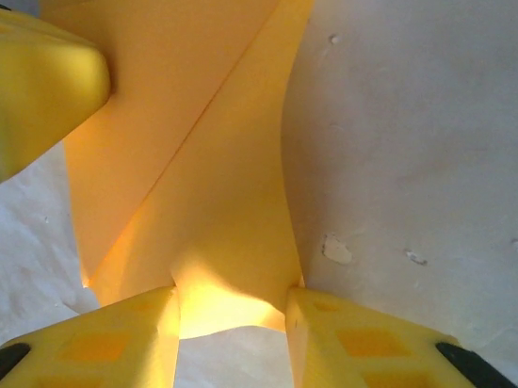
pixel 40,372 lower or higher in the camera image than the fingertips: Lower.
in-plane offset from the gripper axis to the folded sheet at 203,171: 0.8 centimeters left, 2.9 centimeters up.
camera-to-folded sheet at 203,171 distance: 9.8 centimeters.
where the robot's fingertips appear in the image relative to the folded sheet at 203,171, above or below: Below.
